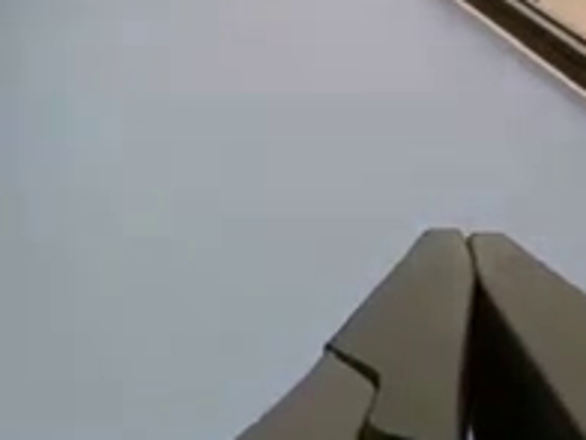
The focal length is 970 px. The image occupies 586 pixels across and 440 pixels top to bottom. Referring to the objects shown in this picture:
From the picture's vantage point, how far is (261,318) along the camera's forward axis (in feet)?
1.165

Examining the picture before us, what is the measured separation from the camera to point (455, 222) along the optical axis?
412mm

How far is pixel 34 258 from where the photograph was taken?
386mm

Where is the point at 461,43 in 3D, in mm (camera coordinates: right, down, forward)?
(104, -108, 582)

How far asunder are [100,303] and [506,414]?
11.44 inches

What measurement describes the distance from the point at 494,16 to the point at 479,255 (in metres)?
0.548

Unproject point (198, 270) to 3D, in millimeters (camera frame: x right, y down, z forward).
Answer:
(-35, 19, 381)

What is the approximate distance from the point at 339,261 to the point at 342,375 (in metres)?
0.313

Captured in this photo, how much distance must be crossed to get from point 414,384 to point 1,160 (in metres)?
0.409

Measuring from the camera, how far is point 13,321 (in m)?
0.353

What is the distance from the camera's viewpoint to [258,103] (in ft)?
1.663

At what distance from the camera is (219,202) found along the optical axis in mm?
425

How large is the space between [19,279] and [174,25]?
0.271 meters

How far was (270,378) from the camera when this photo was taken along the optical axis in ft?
1.072

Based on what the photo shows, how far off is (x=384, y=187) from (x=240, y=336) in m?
0.122

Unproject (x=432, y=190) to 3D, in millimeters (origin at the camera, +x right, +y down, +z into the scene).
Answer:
(63, -14, 434)

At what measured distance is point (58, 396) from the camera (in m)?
0.320

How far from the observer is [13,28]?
0.592m
